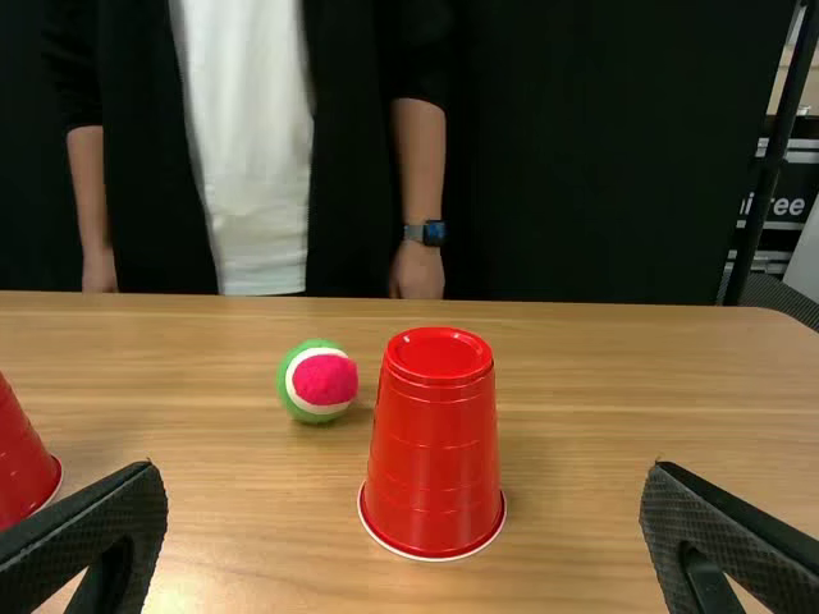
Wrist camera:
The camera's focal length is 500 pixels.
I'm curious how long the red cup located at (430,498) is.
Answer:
My estimate is 5.4 in.
